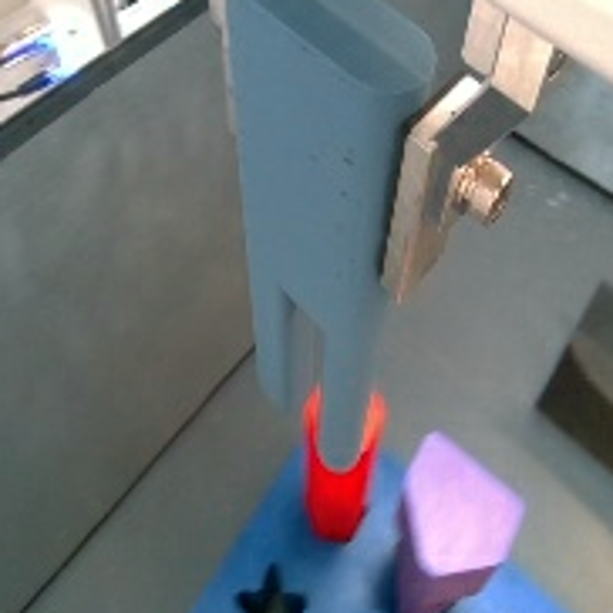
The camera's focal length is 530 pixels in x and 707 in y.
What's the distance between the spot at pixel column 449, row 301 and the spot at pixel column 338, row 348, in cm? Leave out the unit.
35.7

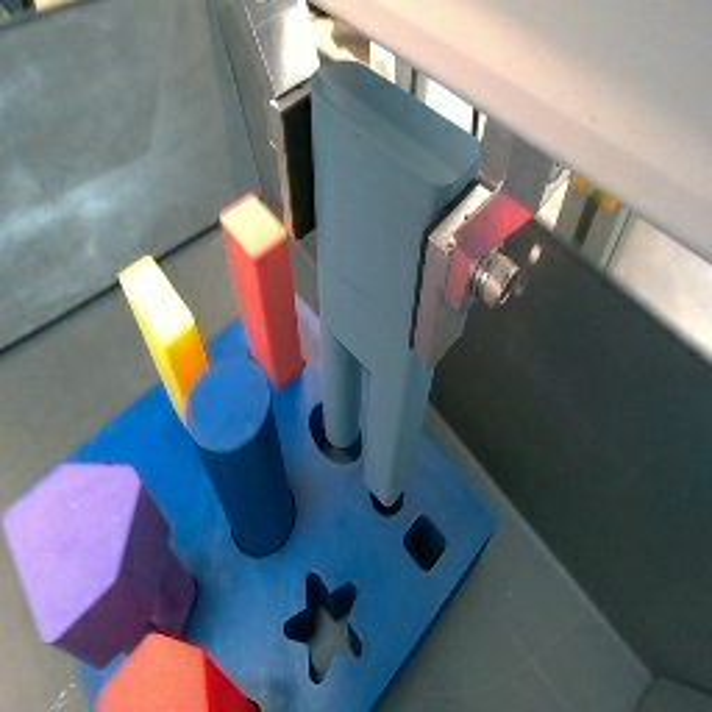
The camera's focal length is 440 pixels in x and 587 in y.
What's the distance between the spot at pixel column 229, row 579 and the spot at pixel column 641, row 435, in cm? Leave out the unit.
25.5

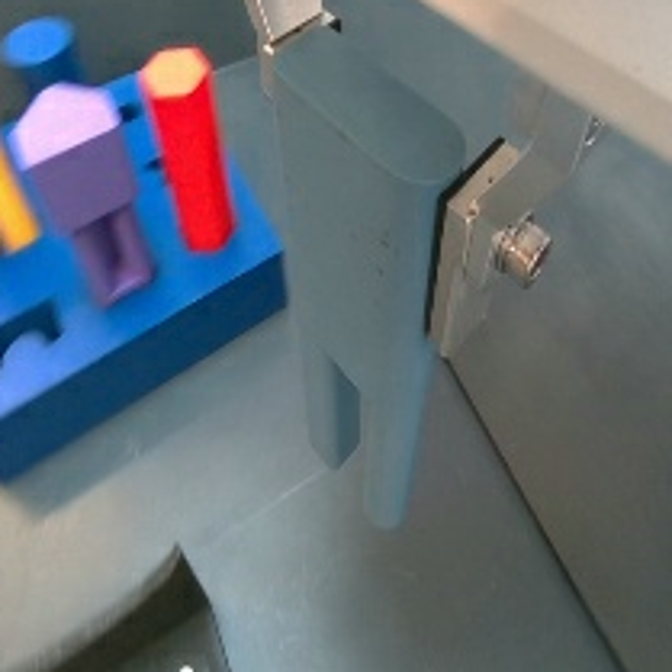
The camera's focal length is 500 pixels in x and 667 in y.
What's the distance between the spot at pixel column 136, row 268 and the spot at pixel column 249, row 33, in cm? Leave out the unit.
31.2

